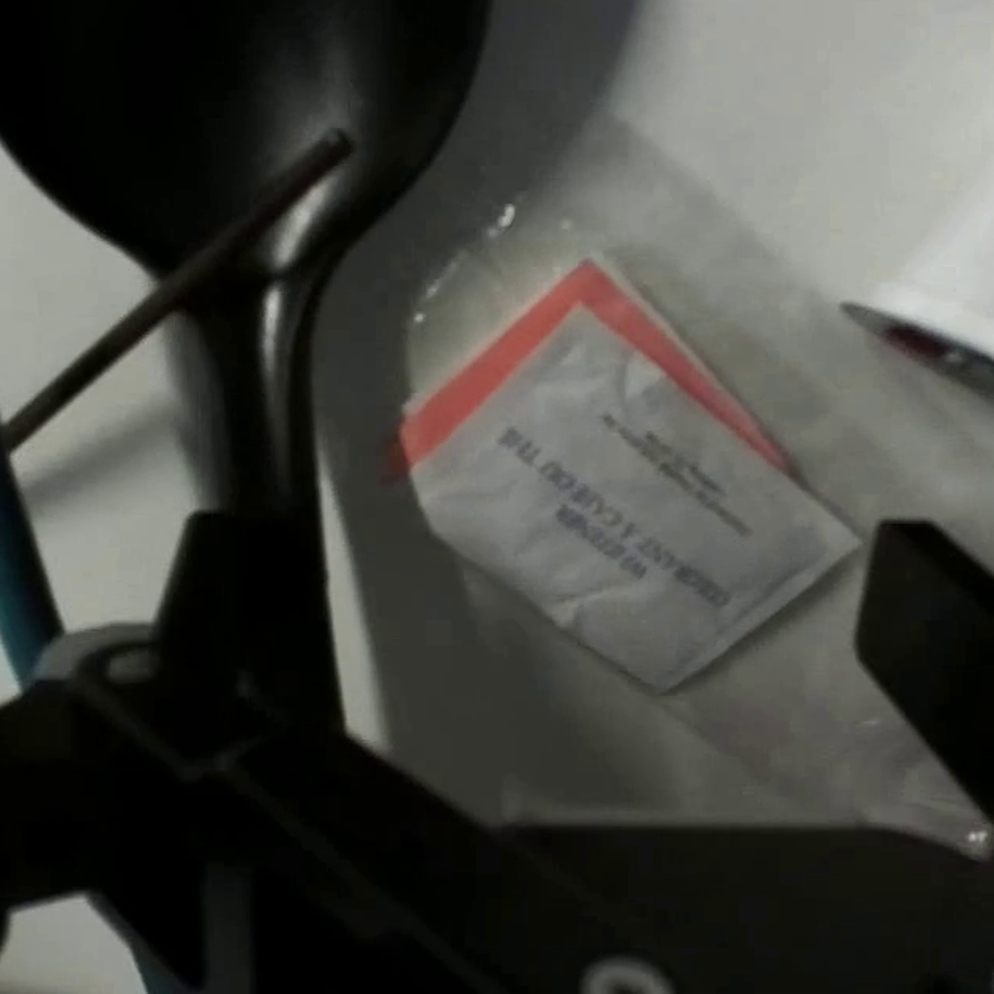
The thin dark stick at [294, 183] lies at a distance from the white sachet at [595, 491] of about 3 in.
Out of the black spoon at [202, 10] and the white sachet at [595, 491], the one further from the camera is the white sachet.
